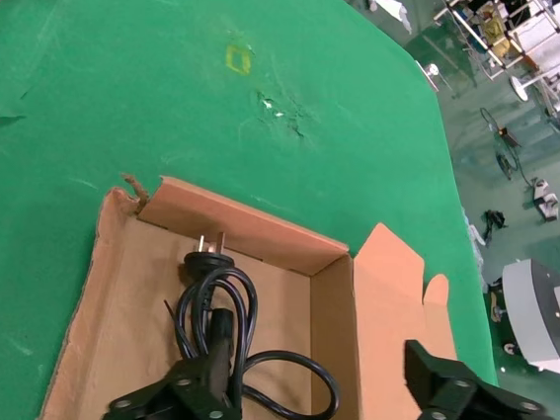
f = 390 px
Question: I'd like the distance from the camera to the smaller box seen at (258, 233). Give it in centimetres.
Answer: approximately 31.5cm

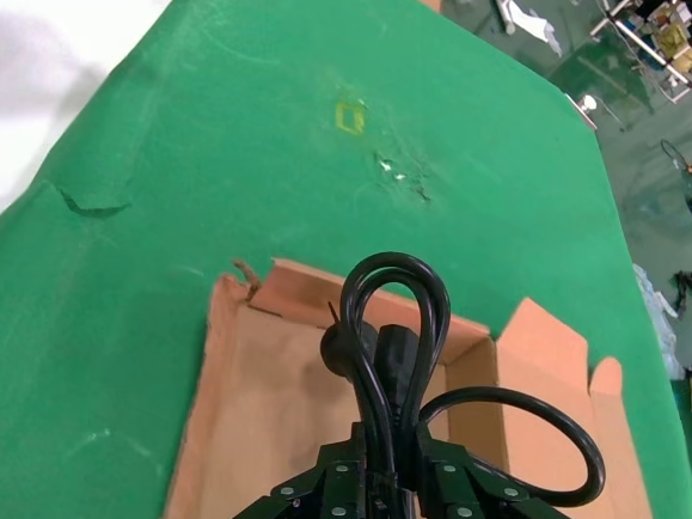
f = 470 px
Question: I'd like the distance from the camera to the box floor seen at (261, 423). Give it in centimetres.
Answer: approximately 29.2cm

